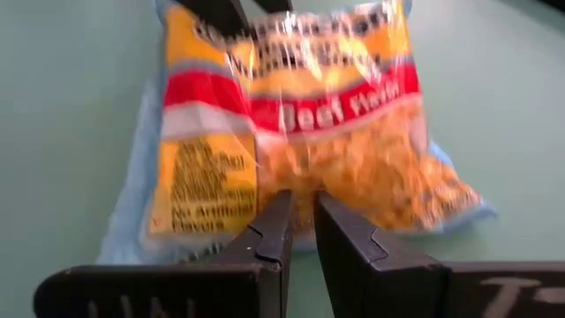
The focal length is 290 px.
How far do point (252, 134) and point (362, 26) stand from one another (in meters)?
0.071

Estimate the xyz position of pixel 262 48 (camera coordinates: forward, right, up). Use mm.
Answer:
(128, -9, 50)

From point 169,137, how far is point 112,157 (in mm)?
48

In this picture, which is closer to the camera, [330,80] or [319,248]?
[319,248]

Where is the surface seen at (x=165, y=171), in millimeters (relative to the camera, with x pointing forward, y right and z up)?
(115, -47, -5)

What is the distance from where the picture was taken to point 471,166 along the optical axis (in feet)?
0.462

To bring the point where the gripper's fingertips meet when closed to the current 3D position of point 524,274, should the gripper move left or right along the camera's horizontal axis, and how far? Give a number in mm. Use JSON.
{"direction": "right", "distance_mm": 19}

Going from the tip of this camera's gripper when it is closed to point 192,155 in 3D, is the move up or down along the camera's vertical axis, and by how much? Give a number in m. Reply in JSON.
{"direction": "up", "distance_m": 0.020}

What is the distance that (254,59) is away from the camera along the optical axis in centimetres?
12.8

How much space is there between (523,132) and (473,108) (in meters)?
0.027

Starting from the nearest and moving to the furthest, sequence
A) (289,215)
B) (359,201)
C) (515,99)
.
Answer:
(289,215)
(359,201)
(515,99)

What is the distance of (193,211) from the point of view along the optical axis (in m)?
0.112

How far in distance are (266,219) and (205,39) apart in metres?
0.088

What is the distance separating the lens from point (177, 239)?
0.366 ft

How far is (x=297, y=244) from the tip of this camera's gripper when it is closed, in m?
0.016

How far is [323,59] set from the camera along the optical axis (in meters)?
0.125

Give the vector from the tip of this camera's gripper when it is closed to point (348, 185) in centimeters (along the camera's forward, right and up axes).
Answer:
(0.3, 1.5, 0.8)

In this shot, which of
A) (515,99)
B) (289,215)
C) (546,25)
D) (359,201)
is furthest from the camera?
(546,25)

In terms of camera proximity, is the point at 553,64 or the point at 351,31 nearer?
the point at 351,31

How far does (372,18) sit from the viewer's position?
5.06 inches

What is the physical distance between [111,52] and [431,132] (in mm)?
206

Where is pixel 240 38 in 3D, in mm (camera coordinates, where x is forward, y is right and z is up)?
(128, -19, 54)

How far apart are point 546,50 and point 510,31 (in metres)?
0.026

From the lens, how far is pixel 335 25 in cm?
13.0

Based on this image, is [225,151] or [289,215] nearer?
[289,215]

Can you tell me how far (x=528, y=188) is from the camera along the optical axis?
0.440ft

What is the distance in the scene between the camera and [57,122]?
0.157 metres
